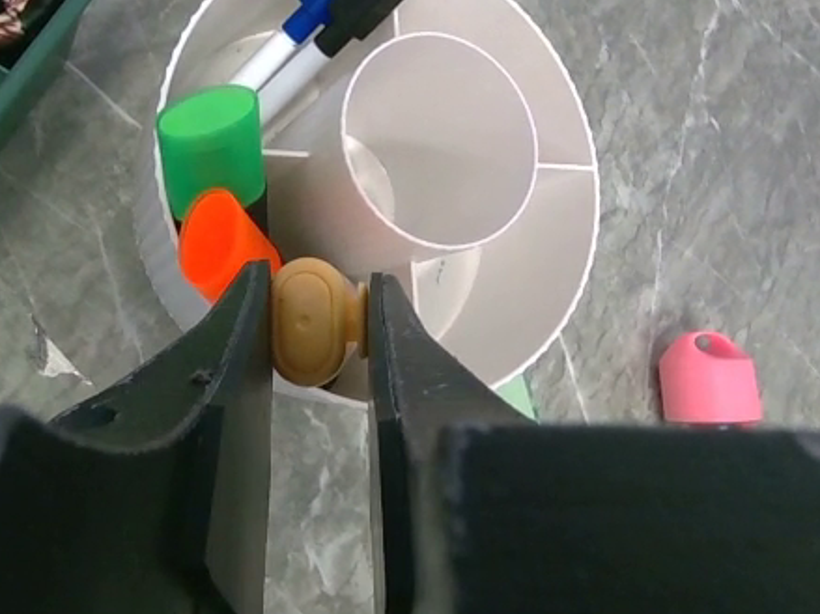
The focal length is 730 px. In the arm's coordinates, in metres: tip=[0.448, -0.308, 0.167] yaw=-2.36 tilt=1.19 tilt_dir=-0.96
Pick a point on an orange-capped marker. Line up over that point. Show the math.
Orange-capped marker: pixel (221, 239)
Where the gripper would land: (193, 339)
Error right in the image: about -0.016 m (measured in the arm's xy plane; from this camera angle, the point appears right of the landing spot)
Error up in the image: about 0.015 m
Image right, in the arm's axes = (cos(yaw), sin(yaw)) = (cos(-2.36), sin(-2.36)) = (-0.710, -0.704)
Image up, in the arm's axes = (-sin(yaw), cos(yaw)) = (0.704, -0.710)
Move = error right * image right + error up * image up = -0.016 * (-0.710, -0.704) + 0.015 * (0.704, -0.710) = (0.022, 0.001) m
Goal = tip + move = (0.448, -0.308) + (0.022, 0.001) = (0.470, -0.307) m
Distance to move = sqrt(0.022^2 + 0.001^2) = 0.022 m
Lined up before the move (within 0.02 m)? 0.022 >= 0.02, so no
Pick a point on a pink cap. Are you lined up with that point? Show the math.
Pink cap: pixel (706, 376)
Where the gripper would land: (193, 339)
Error right in the image: about 0.226 m
Error up in the image: about -0.009 m
Image right, in the arm's axes = (cos(yaw), sin(yaw)) = (cos(-2.36), sin(-2.36)) = (-0.710, -0.704)
Image up, in the arm's axes = (-sin(yaw), cos(yaw)) = (0.704, -0.710)
Move = error right * image right + error up * image up = 0.226 * (-0.710, -0.704) + (-0.009) * (0.704, -0.710) = (-0.167, -0.153) m
Goal = tip + move = (0.448, -0.308) + (-0.167, -0.153) = (0.281, -0.461) m
Distance to move = sqrt((-0.167)^2 + (-0.153)^2) = 0.226 m
Lined up (within 0.02 m)? 0.226 >= 0.02, so no
